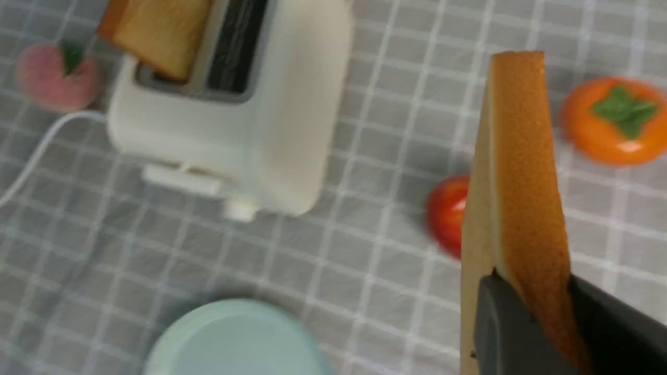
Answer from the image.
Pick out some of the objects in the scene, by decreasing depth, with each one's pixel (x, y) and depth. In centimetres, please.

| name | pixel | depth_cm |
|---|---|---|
| pink fruit | [60, 78] | 48.6 |
| light green plate | [243, 337] | 44.8 |
| orange persimmon | [614, 121] | 39.8 |
| red tomato | [445, 205] | 38.5 |
| white toaster | [251, 126] | 32.0 |

